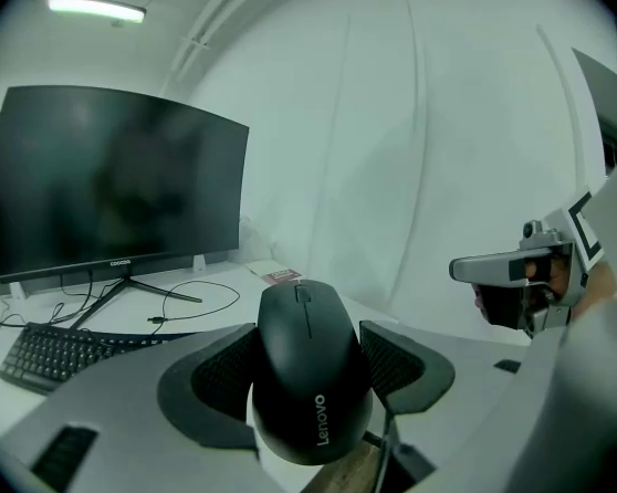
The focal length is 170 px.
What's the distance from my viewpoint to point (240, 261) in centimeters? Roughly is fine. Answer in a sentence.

The scene depth at point (240, 261) is 60 cm.

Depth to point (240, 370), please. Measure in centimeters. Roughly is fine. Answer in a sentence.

The scene depth at point (240, 370) is 8 cm.

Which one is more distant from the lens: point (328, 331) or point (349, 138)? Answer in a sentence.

Between point (328, 331) and point (349, 138), the more distant from the lens is point (349, 138).

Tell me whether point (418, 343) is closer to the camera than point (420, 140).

Yes

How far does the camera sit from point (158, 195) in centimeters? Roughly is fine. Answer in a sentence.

Point (158, 195) has a depth from the camera of 27 cm.

